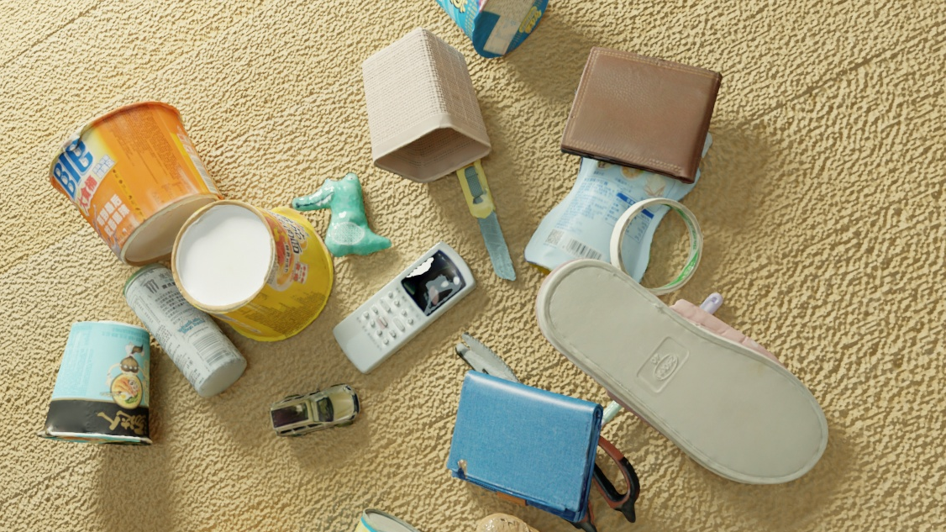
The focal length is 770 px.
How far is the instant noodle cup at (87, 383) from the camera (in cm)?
79.7
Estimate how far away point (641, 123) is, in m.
0.674
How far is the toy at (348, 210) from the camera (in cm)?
78.5
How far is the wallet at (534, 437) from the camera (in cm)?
68.0
